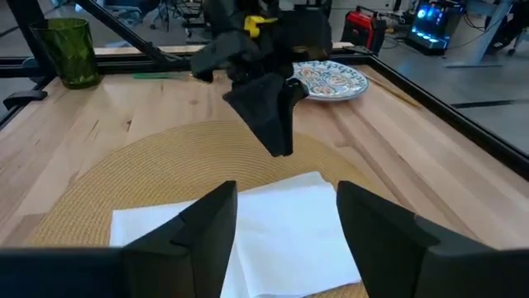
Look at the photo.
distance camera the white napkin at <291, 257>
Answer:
252 millimetres
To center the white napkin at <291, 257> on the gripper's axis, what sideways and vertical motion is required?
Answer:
right: 14 millimetres, down: 129 millimetres
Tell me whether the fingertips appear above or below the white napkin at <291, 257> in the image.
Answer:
above
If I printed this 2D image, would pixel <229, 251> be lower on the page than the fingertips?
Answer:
yes
